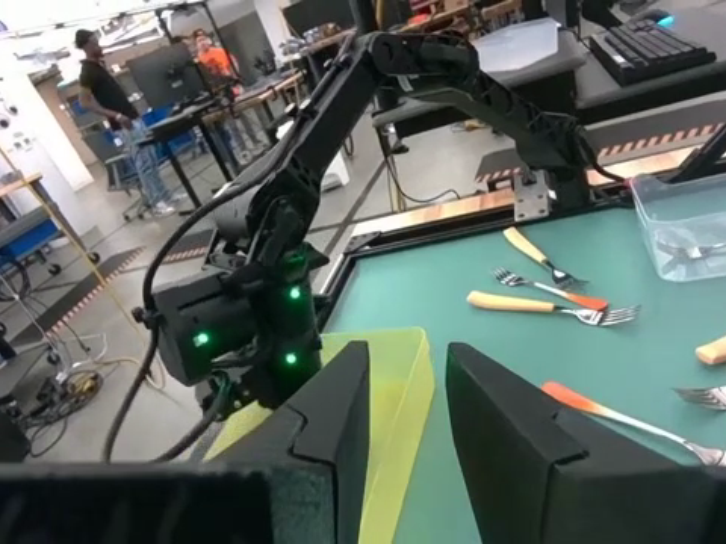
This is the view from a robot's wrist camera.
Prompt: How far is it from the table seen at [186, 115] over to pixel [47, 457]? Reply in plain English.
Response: As the crow flies, the table seen at [186, 115] to pixel [47, 457] is 3.20 m.

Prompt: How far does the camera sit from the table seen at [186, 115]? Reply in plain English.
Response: Measured from the camera, the table seen at [186, 115] is 4.57 m away.

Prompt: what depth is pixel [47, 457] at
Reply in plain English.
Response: From the lens, pixel [47, 457] is about 2.45 m away.

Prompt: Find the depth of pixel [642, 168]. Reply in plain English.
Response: Judging by eye, pixel [642, 168] is 0.75 m from the camera.

